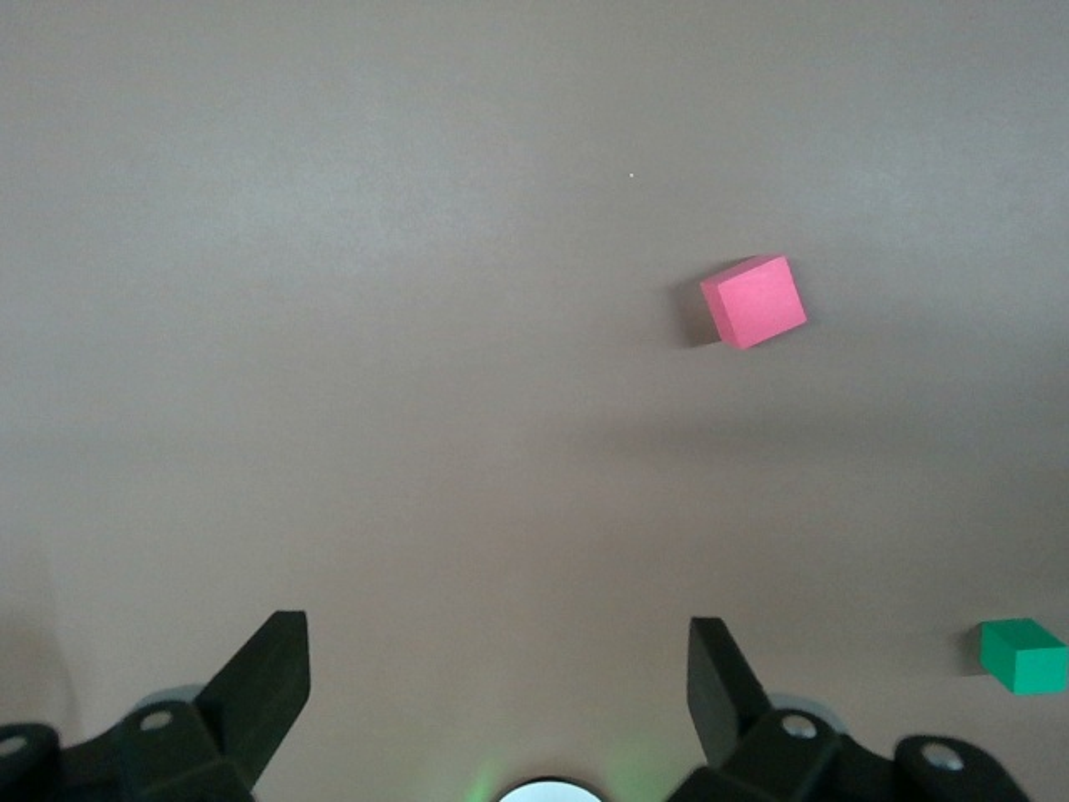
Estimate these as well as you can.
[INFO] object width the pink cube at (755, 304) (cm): 7
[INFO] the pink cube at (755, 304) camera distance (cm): 53
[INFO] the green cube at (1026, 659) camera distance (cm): 61
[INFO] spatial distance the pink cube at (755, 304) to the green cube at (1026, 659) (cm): 44
